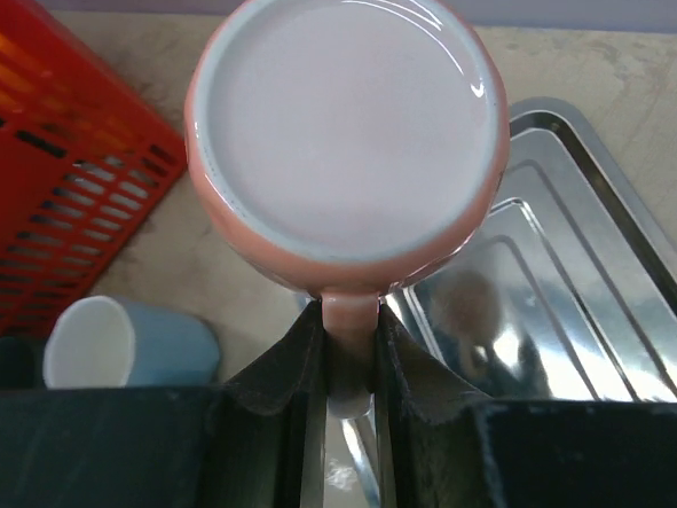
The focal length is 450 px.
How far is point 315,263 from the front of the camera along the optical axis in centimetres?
9.8

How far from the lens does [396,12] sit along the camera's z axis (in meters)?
0.106

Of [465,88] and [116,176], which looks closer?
[465,88]

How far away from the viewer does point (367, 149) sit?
10.1 centimetres

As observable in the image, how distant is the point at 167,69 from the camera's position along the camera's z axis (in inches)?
20.32

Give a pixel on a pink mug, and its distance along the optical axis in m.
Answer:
[344, 131], 0.101 m

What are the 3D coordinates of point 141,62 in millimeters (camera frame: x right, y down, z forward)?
(-231, -225, 536)

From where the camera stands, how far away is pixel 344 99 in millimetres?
103

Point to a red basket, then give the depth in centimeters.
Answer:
[49,172], 35.7 centimeters

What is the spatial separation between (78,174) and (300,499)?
385 millimetres

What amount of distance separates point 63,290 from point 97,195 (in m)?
0.116

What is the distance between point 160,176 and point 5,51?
17.2 centimetres

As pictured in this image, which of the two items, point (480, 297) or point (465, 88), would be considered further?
point (480, 297)

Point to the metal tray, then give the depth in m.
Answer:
(589, 274), 0.305 m

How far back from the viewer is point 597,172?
310mm

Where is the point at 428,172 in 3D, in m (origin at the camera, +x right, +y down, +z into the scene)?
(0.020, -0.018, 0.100)

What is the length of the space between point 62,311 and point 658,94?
1.851 ft

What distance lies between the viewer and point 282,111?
103 mm

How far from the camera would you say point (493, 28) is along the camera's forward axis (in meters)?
0.376

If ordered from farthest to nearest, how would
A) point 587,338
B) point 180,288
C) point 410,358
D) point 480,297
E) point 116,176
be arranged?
1. point 180,288
2. point 116,176
3. point 480,297
4. point 587,338
5. point 410,358
